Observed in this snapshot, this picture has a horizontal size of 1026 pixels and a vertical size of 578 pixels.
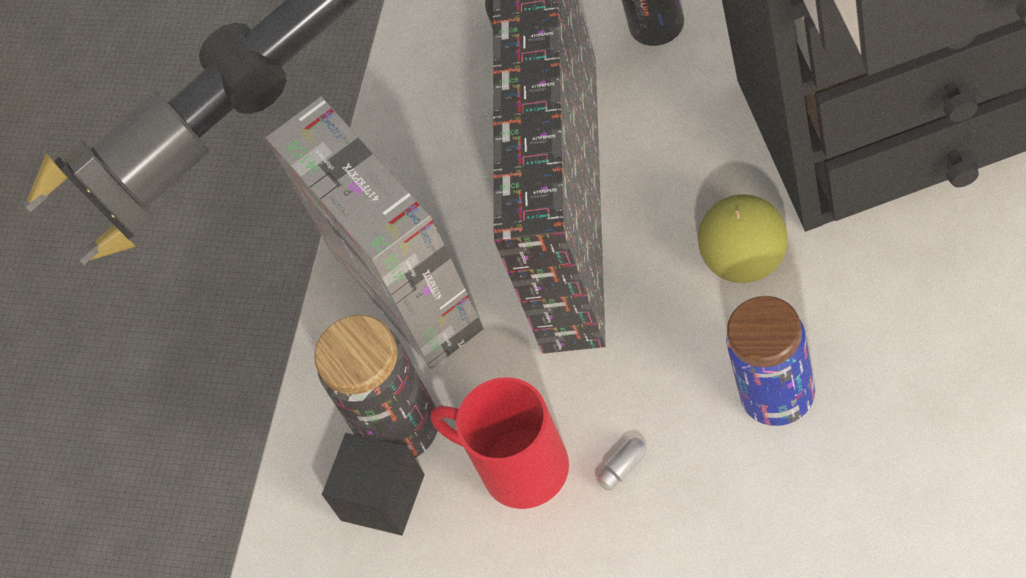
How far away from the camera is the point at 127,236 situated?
1.817 m

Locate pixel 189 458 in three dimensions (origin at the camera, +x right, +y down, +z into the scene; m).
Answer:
(-0.403, 0.211, 2.524)

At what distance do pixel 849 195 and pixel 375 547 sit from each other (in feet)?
1.654

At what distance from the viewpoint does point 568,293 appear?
5.536 feet

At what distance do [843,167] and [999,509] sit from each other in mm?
308

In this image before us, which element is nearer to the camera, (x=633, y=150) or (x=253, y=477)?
(x=633, y=150)

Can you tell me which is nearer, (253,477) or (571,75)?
(571,75)

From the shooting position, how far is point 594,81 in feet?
6.219

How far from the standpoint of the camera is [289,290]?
2.615 meters

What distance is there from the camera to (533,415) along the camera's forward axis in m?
1.716

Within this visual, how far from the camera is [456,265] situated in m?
1.844

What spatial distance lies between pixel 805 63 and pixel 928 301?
25.6 cm

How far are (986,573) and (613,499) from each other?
0.310 m

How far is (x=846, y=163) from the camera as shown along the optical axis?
1.696 meters

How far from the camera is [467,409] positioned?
1670mm

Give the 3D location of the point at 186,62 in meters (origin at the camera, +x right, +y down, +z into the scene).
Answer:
(-0.457, -0.316, 2.833)

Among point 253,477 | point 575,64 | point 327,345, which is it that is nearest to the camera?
point 327,345
